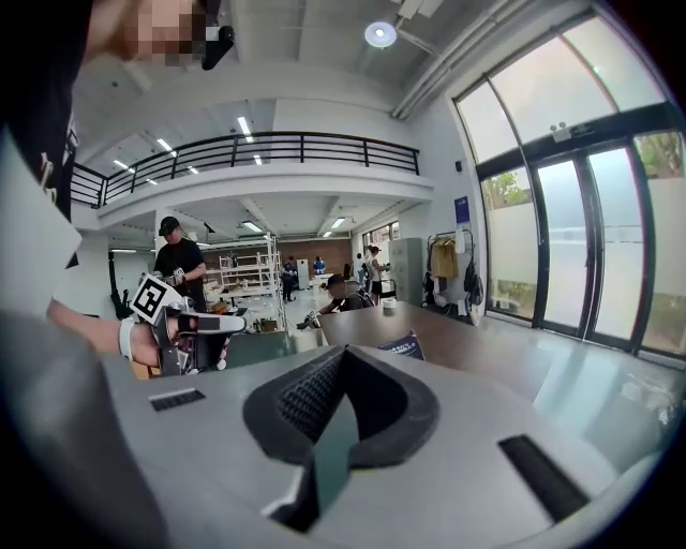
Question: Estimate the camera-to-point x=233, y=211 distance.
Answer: 3.73 metres

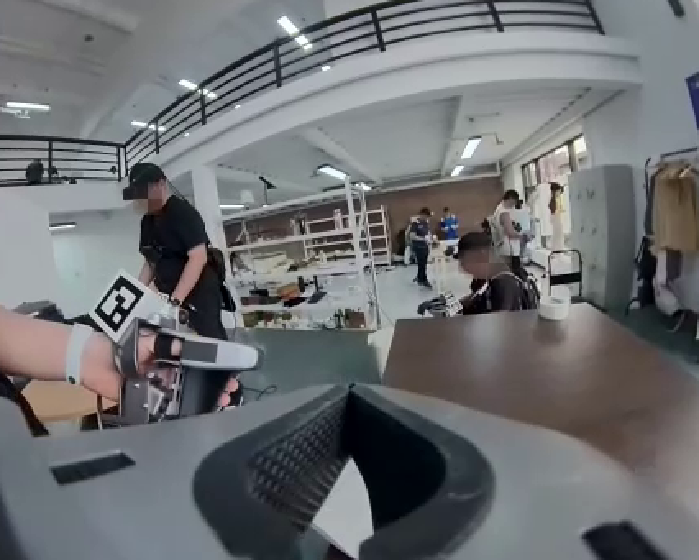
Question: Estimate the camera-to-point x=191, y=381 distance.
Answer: 0.25 metres

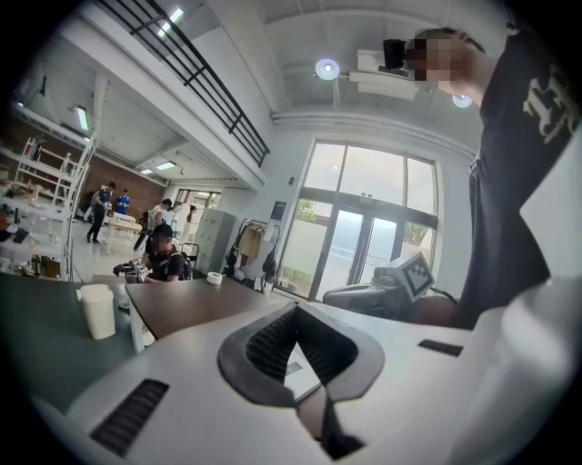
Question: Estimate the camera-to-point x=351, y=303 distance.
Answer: 0.20 metres

